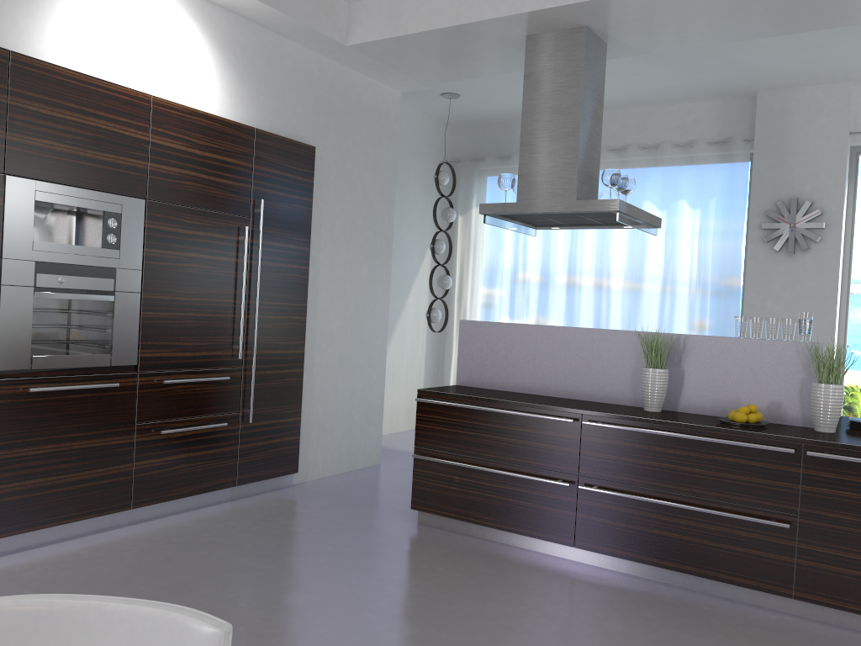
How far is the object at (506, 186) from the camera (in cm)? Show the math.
Endpoints: (506, 173), (506, 202)
True size ≈ 20.4 cm
Size in pixels = 202 − 173 = 29 px
Focal length ≈ 750 px
Depth = focal length × true size / size in pixels = 750 × 20.4 / 29 = 527.6 cm
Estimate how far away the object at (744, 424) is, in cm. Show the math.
Endpoints: (718, 419), (768, 424)
True size ≈ 25.9 cm
Size in pixels = √((768 − 718)² + (424 − 419)²) = 50 px
Depth = focal length × true size / size in pixels = 750 × 25.9 / 50 = 388.5 cm
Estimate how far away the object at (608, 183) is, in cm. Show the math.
Endpoints: (620, 172), (609, 197)
True size ≈ 18.2 cm
Size in pixels = √((620 − 609)² + (197 − 172)²) = 27 px
Depth = focal length × true size / size in pixels = 750 × 18.2 / 27 = 505.6 cm
